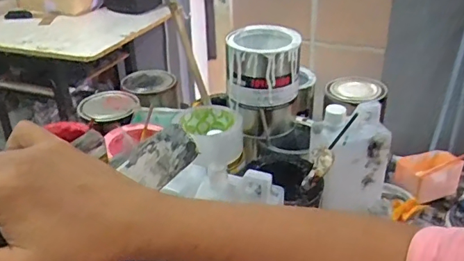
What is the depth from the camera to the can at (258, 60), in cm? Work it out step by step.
Edges: (263, 24), (263, 107)
Physical span across the line of sight ≈ 12.6 cm
Span in pixels = 107 - 24 = 83 px
Focal length ≈ 480 px
Distance from the camera = focal length × physical span / span in pixels = 480 × 12.6 / 83 = 72.9 cm
